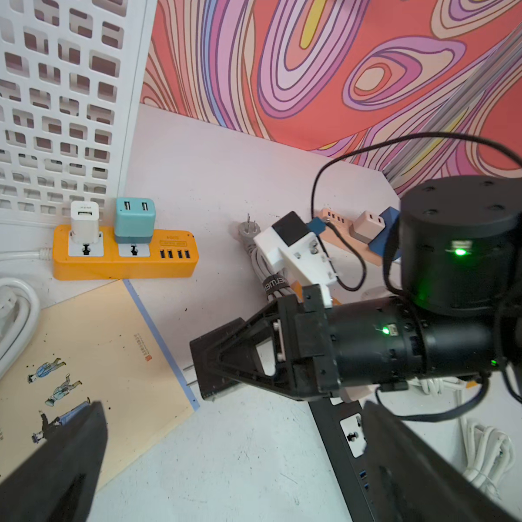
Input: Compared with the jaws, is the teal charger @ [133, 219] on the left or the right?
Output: left
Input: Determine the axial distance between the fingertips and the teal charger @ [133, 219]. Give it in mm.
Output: 232 mm
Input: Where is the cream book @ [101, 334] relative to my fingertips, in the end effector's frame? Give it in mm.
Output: left 133 mm, down 114 mm, forward 172 mm
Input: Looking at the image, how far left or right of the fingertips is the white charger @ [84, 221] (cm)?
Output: left 14.7 cm
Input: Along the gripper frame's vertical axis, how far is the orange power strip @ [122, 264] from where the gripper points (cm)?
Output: down 6.6 cm
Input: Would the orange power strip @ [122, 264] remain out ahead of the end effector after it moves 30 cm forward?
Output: no
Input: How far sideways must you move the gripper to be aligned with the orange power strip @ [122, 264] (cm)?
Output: left 12.0 cm
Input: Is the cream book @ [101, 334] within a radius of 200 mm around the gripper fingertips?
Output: no
